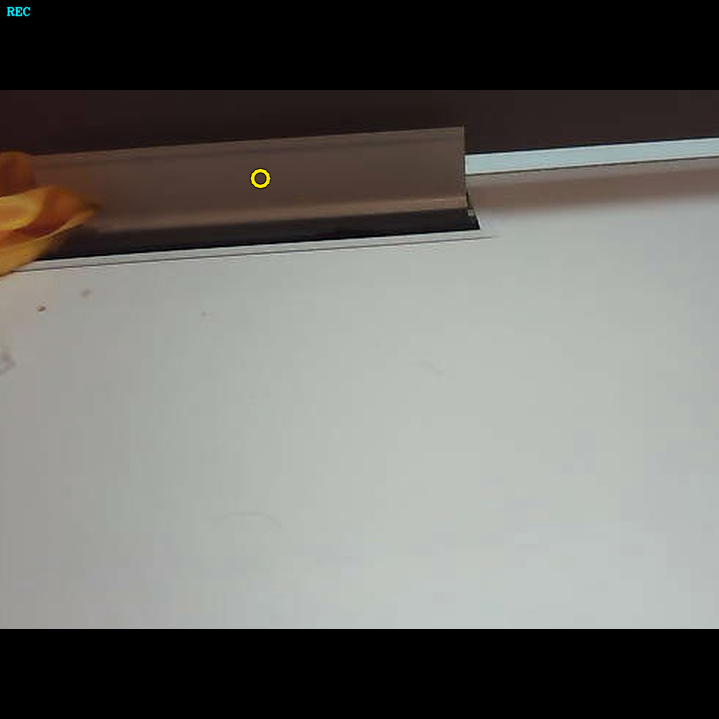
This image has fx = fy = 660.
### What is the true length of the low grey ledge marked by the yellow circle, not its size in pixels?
32.0 cm

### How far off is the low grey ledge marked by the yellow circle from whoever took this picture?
57.3 cm

